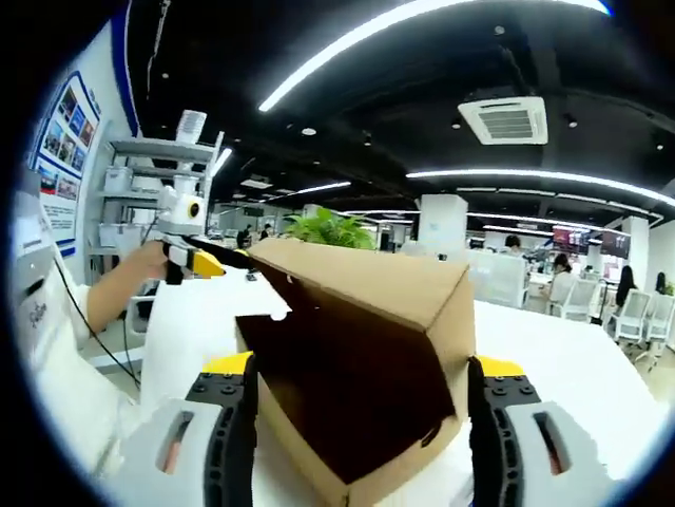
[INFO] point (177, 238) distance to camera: 9.9 in.
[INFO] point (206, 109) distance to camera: 86.7 in.
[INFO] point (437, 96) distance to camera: 74.4 in.
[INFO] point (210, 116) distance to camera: 94.7 in.
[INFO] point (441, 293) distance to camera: 3.4 in.
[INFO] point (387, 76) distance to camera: 69.1 in.
